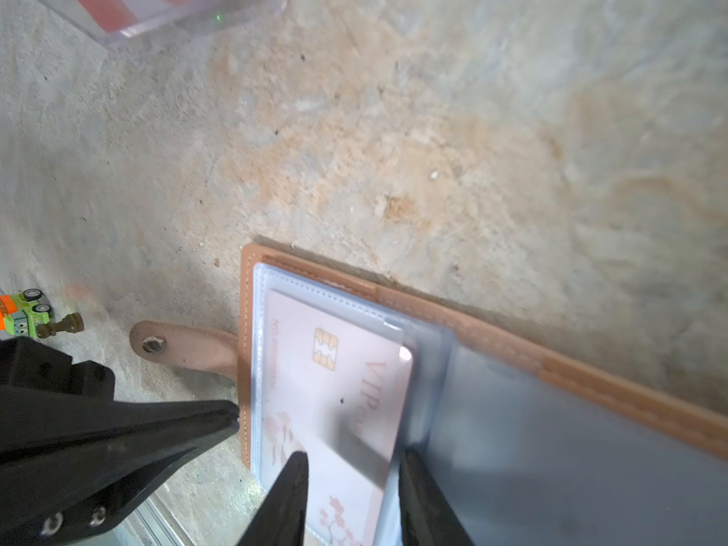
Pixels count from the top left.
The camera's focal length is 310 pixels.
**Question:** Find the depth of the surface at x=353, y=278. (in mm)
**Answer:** ~97 mm.

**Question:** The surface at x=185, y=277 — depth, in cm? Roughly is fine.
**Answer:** ~15 cm.

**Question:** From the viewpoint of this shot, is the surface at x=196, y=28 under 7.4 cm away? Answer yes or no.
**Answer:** No.

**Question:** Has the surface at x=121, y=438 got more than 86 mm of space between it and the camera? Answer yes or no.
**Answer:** Yes.

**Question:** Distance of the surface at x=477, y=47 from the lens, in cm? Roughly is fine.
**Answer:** ~7 cm.

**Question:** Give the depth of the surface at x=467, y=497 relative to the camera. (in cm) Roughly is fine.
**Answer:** ~9 cm.

